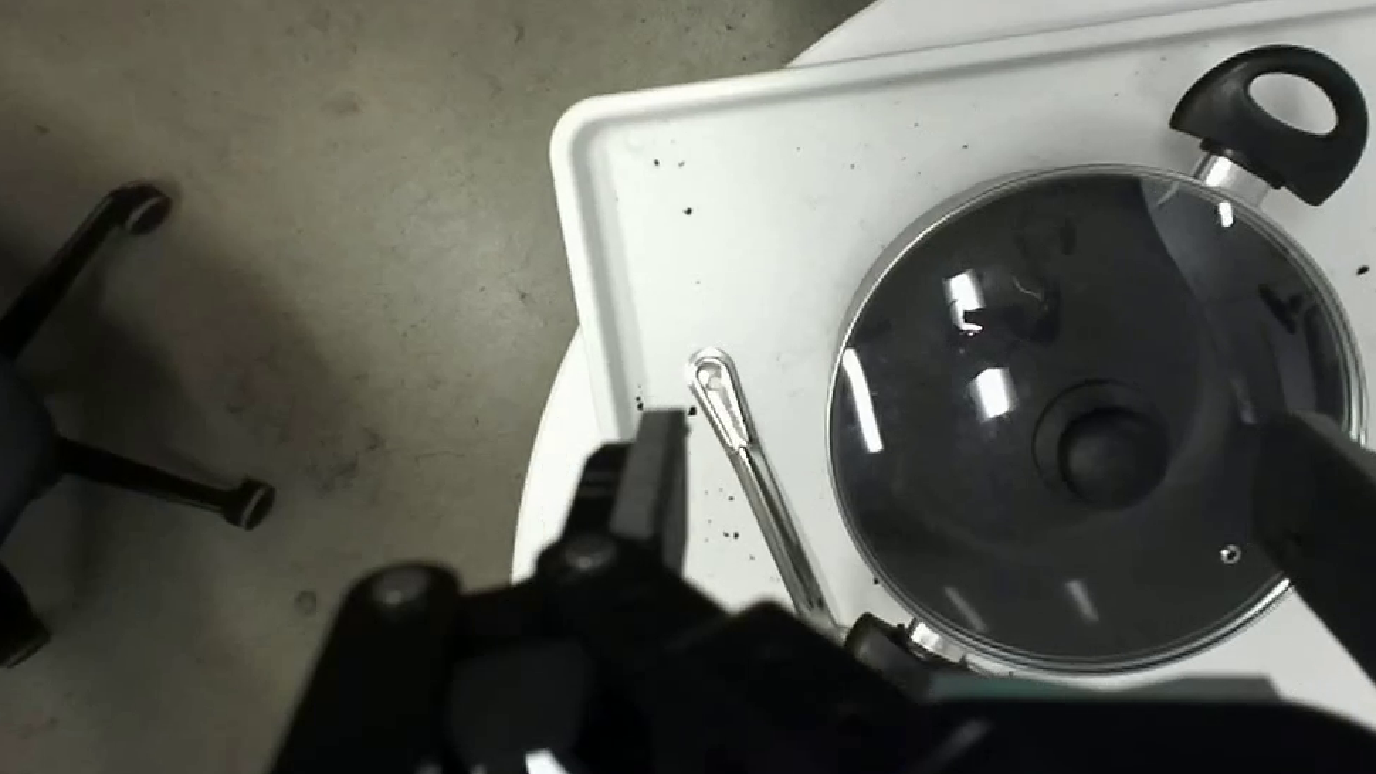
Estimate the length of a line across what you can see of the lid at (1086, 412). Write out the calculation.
Physical size ≈ 25.4 cm
Opposite edges: (966, 645), (1203, 188)
Apparent size = √((1203 - 966)² + (645 - 188)²) = 515 px
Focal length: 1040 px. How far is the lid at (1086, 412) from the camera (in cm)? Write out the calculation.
Depth = focal length × physical size / apparent size = 1040 × 25.4 / 515 = 51.3 cm
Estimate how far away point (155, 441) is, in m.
1.593
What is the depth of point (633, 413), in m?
0.640
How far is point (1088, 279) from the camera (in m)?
0.524
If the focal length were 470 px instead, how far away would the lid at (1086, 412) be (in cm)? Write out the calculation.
Depth = focal length × physical size / apparent size = 470 × 25.4 / 515 = 23.2 cm
